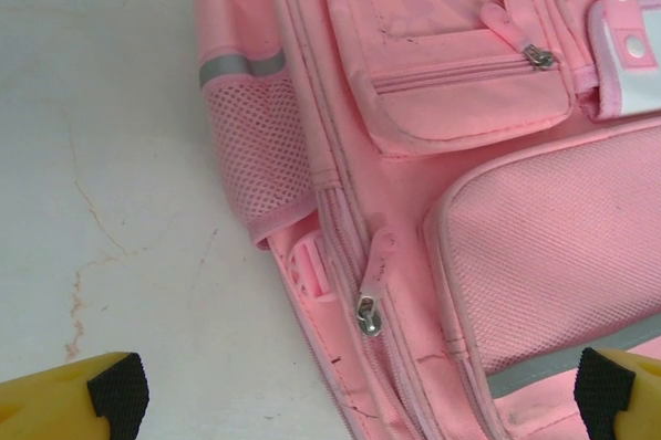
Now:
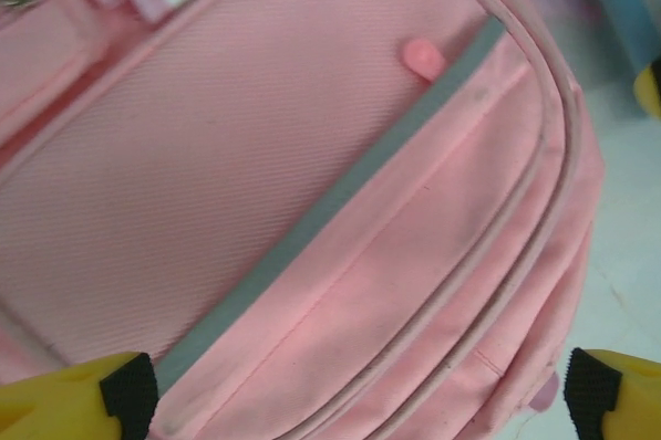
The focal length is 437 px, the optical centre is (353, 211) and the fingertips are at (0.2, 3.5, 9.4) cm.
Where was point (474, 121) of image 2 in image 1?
out of view
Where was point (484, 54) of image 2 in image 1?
out of view
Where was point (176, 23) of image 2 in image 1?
[625, 129]
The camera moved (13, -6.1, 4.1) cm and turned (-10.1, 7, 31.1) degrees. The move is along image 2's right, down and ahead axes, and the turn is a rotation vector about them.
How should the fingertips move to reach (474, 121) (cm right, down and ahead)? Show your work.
In image 1: out of view, so can't triangulate
Depth: about 18.2 cm
Right of the camera = (x - centre x) * depth / focal length = (474 - 353) * 18.2 / 437 = 5.0 cm
Down from the camera = (y - centre y) * depth / focal length = (121 - 211) * 18.2 / 437 = -3.7 cm
From the fingertips = (right, down, depth) - fingertips = (5.0, -3.7, 18.2) - (0.2, 3.5, 9.4) = (4.8, -7.2, 8.8) cm
Between the fingers? no
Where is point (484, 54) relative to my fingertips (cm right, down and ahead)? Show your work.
In image 1: out of view, so can't triangulate
Depth: about 18.1 cm
Right of the camera = (x - centre x) * depth / focal length = (484 - 353) * 18.1 / 437 = 5.4 cm
Down from the camera = (y - centre y) * depth / focal length = (54 - 211) * 18.1 / 437 = -6.5 cm
From the fingertips = (right, down, depth) - fingertips = (5.4, -6.5, 18.1) - (0.2, 3.5, 9.4) = (5.2, -10.0, 8.7) cm
Between the fingers? no
